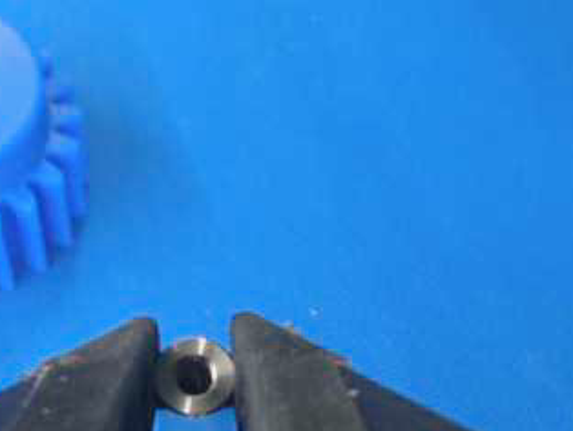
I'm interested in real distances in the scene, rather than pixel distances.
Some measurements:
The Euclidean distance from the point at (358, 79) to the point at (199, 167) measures 50 mm.
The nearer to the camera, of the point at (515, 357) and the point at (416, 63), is the point at (515, 357).
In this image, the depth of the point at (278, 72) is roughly 318 mm.
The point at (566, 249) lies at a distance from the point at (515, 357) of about 34 mm.
